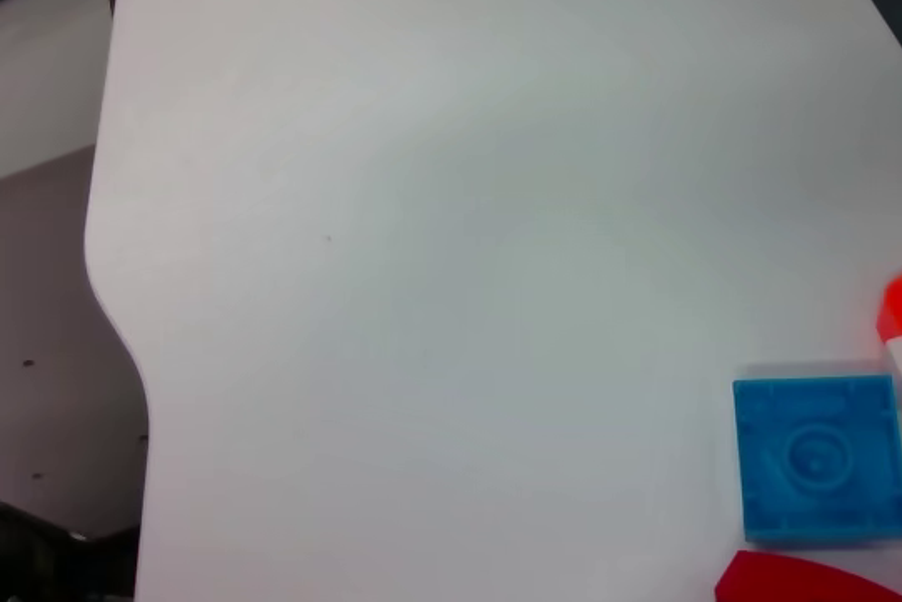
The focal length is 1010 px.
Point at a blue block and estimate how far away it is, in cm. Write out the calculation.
Pixel: (826, 459)
Edges: (816, 376), (830, 546)
Apparent size = √((830 − 816)² + (546 − 376)²) = 171 px
Actual size ≈ 3.4 cm
Depth = focal length × actual size ÷ apparent size = 1010 × 3.4 ÷ 171 = 20.1 cm
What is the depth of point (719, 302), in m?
0.235
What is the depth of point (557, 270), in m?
0.246
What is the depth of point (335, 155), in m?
0.274
